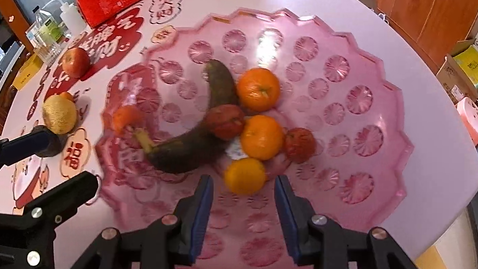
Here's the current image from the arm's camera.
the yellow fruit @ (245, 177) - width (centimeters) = 3.5
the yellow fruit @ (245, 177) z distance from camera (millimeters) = 164
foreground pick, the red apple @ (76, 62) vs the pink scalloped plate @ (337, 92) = pink scalloped plate
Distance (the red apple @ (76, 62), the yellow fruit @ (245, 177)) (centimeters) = 40.5
